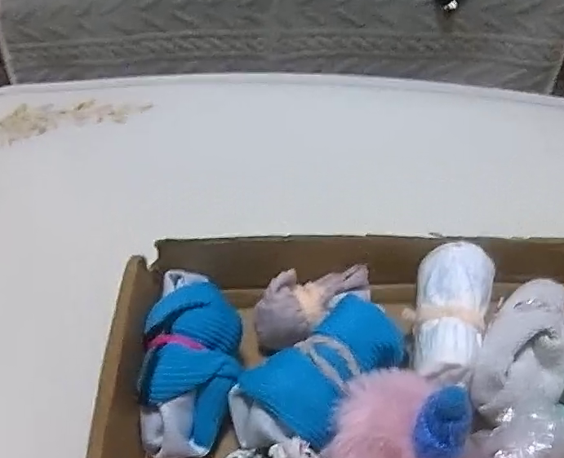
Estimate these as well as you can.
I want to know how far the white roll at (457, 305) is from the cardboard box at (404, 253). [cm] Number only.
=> 5.7
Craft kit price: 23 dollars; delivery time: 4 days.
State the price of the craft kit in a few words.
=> 23 dollars
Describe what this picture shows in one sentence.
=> An open brown cardboard box on a white surface holds bundled blue and grey fabric items, a white roll and a fluffy pink ball.
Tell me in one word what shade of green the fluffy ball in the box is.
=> Pink
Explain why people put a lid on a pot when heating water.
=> A lid traps heat and steam, so the water boils faster.
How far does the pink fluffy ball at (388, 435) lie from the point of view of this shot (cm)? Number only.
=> 22.8
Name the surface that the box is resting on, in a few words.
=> A smooth white surface
